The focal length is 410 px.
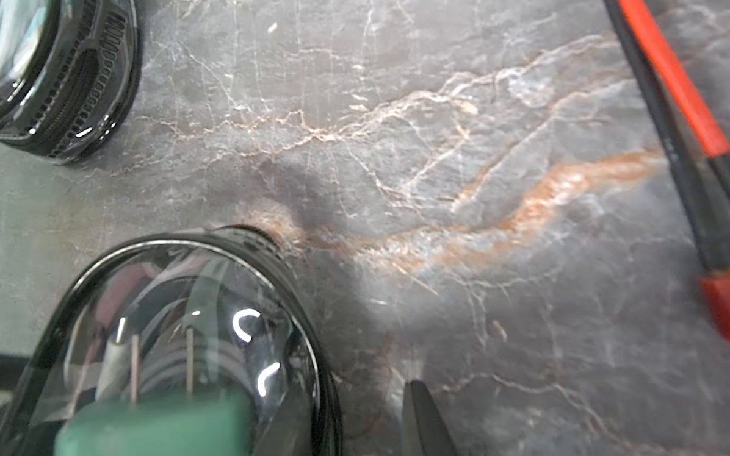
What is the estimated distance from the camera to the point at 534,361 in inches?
3.72

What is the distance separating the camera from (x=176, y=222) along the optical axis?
0.468 feet

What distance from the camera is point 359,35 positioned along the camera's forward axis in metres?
0.119

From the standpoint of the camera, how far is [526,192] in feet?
0.320

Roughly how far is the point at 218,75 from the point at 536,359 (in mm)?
128

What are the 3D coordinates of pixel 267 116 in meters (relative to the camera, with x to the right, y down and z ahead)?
(-0.032, -0.034, 0.131)

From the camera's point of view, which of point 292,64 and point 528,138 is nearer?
point 528,138

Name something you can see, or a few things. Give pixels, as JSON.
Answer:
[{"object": "red-black wire", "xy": [661, 73]}]

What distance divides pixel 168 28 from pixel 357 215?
113 mm

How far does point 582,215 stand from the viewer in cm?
9.3

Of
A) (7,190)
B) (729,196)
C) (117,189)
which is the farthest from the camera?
(7,190)

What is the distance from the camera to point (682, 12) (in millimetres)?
88

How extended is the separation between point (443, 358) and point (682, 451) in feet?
0.152

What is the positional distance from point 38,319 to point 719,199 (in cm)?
22.5

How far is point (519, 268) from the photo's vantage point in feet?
0.318

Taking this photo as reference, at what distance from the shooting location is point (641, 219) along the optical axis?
88 mm

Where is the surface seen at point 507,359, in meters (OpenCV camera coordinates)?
(0.032, 0.027, 0.097)

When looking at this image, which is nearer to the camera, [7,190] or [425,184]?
[425,184]
